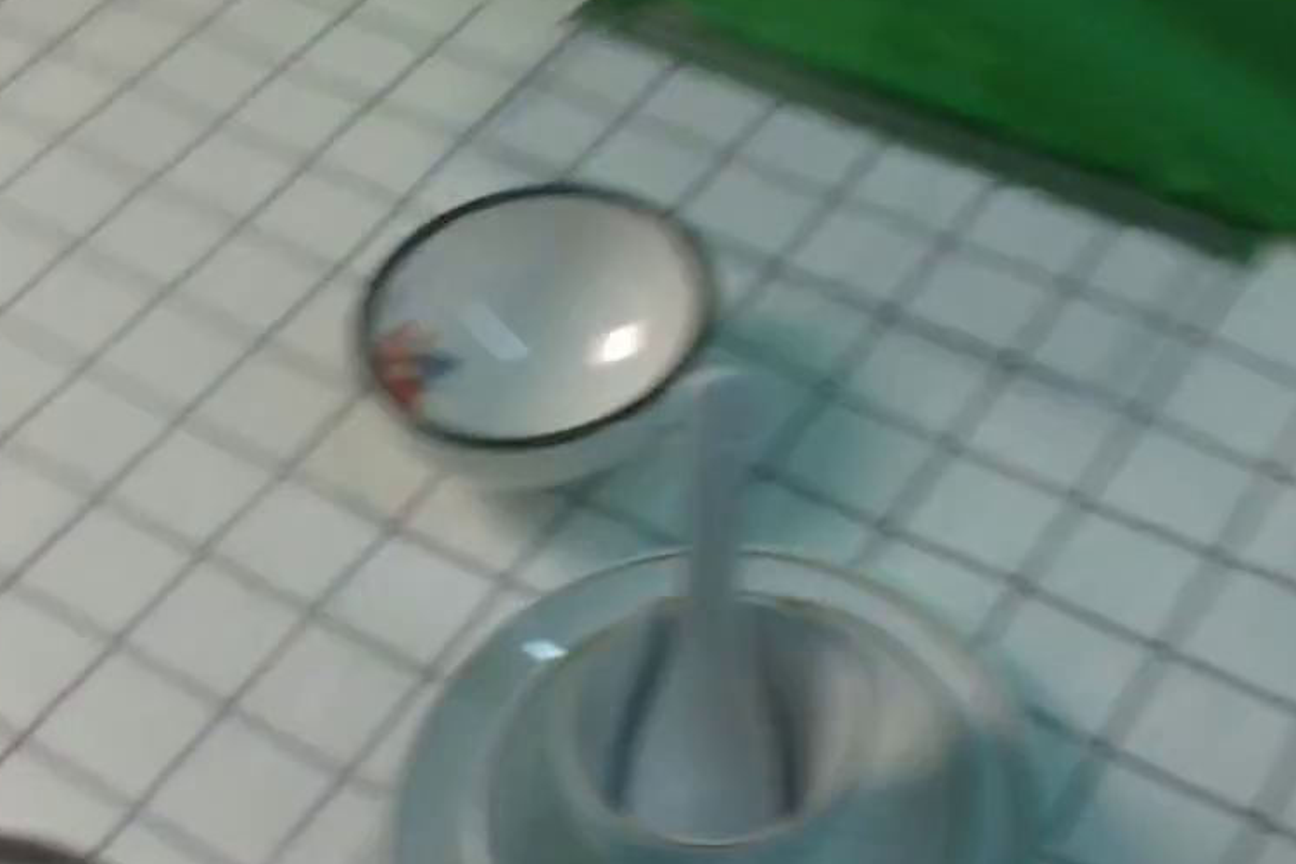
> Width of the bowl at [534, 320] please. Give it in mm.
116
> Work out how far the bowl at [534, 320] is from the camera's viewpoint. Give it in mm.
529
